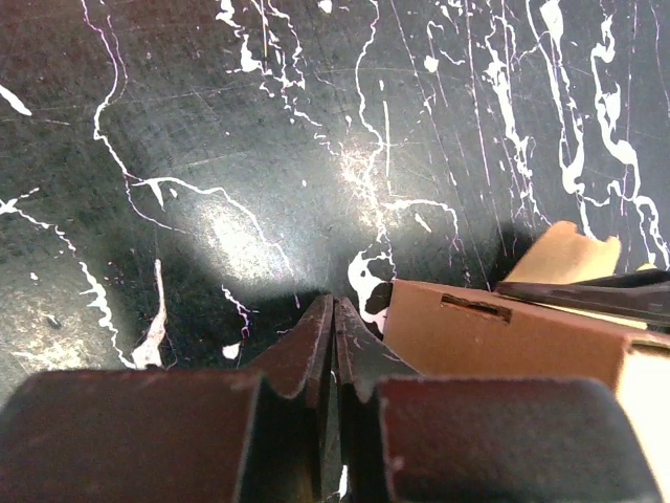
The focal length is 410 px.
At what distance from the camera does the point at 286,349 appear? The camera is 0.095 meters from the point at 286,349.
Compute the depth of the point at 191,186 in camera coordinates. Depth: 0.129 meters.
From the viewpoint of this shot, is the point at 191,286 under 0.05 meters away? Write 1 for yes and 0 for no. 0
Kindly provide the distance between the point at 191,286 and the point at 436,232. roughly 0.100 meters
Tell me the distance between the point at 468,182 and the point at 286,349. Estimated: 0.122 meters.
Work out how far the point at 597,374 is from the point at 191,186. ~0.120 meters
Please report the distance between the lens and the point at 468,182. Roughly 0.179 meters from the viewpoint.
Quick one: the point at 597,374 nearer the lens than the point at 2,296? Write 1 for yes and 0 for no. 1
